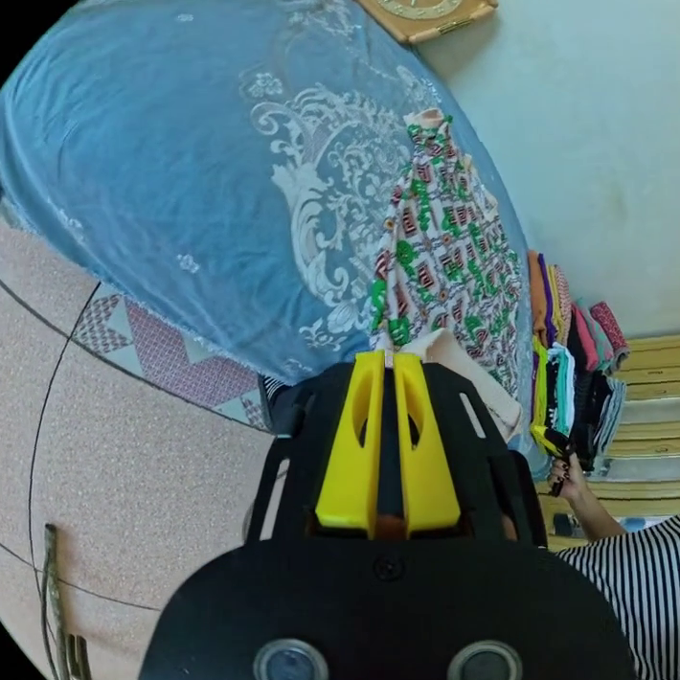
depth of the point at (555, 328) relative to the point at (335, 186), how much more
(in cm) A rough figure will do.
72

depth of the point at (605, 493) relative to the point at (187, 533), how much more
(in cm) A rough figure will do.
46

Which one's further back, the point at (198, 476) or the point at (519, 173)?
point at (519, 173)

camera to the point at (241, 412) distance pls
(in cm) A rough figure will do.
93

